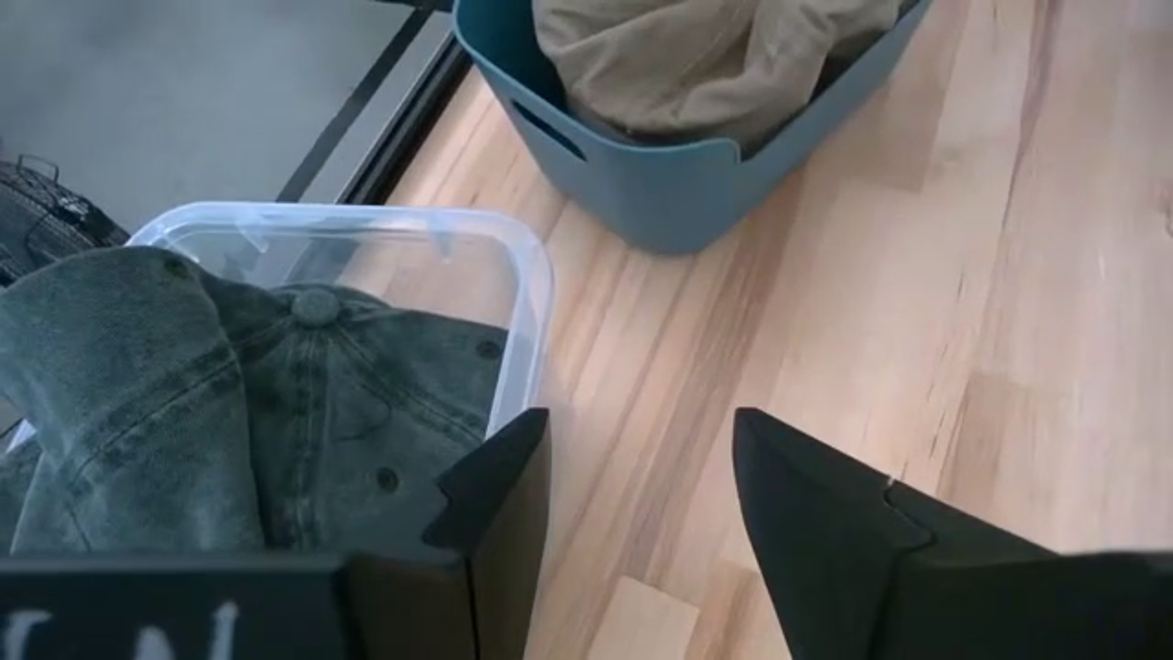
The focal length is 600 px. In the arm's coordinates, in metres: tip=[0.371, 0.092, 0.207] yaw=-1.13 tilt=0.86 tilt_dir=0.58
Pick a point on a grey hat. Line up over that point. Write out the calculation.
Grey hat: pixel (290, 365)
Spot straight below the gripper: (686, 578)
Gap right in the picture ≈ -0.134 m
Gap up in the picture ≈ 0.060 m
Picture right, in the arm's axes = (cos(yaw), sin(yaw)) = (cos(-1.13), sin(-1.13)) = (0.427, -0.904)
Picture up, in the arm's axes = (-sin(yaw), cos(yaw)) = (0.904, 0.427)
Move = gap right · picture right + gap up · picture up = -0.134 · (0.427, -0.904) + 0.060 · (0.904, 0.427) = (-0.003, 0.147) m
New position = tip + move = (0.371, 0.092) + (-0.003, 0.147) = (0.368, 0.239) m
Length of the move = √((-0.003)² + 0.147²) = 0.147 m
Lined up before moving (within 0.02 m)? 0.147 ≥ 0.02, so no
